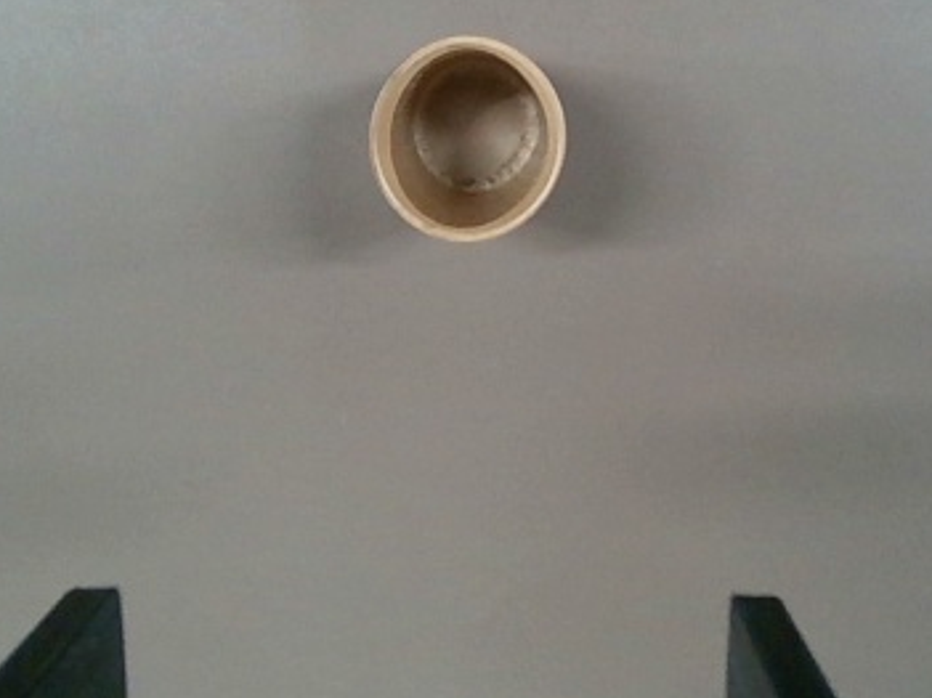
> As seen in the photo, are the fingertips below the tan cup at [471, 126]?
Yes.
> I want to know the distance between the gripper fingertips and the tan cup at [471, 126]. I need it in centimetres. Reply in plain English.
The gap from the gripper tips to the tan cup at [471, 126] is around 37.8 centimeters.
